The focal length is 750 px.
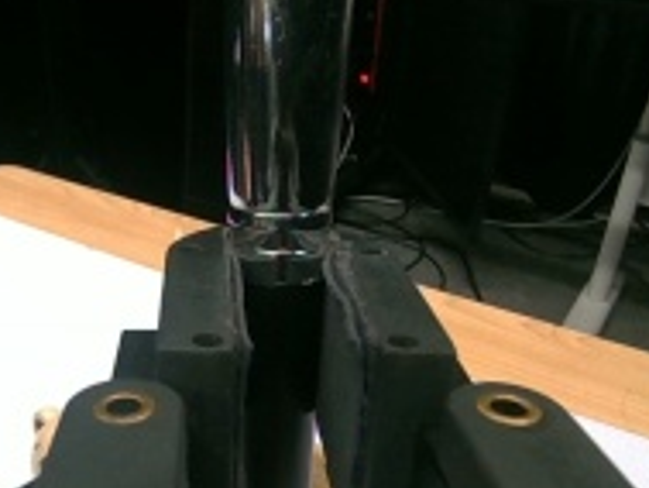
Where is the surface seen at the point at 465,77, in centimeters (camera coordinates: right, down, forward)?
(29.1, -35.2, 166.3)

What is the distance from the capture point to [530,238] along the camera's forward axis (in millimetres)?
1983

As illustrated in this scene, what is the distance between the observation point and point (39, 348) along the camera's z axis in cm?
36.7

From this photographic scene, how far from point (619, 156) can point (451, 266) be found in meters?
0.43

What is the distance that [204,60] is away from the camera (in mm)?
1378

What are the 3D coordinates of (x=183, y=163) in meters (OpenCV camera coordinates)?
(-0.286, -0.162, 1.490)

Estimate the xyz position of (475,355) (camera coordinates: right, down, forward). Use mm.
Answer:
(80, 61, 418)

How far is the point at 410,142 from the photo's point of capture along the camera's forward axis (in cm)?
190.0

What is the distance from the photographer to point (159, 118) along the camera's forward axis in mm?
1469

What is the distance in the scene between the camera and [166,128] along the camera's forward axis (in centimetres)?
147.3

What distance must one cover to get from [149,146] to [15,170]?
0.92m

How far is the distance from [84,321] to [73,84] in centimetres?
116.9

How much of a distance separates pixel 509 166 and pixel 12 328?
167.0cm

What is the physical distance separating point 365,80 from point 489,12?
1.558 feet

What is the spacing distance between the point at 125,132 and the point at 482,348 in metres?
1.23

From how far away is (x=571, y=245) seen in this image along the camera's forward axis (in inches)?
77.27

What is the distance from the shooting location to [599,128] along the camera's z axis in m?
1.76

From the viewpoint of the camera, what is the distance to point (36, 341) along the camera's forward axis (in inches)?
14.67
